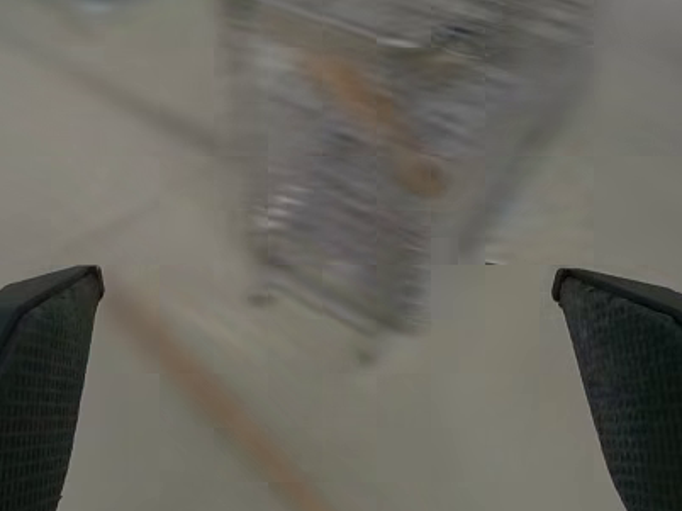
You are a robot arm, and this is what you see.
Question: distance camera the spot at (77, 247)
A) 12 in
B) 4 in
C) 2 in
D) 7 in
Answer: A) 12 in

Question: Next: the spot at (223, 289) or the chopstick at (268, 457), which is closer to the camera?
A) the chopstick at (268, 457)
B) the spot at (223, 289)
Answer: A) the chopstick at (268, 457)

Question: Between the spot at (221, 252) and the spot at (631, 472), which is further from where the shot was taken?
A) the spot at (631, 472)
B) the spot at (221, 252)
Answer: B) the spot at (221, 252)

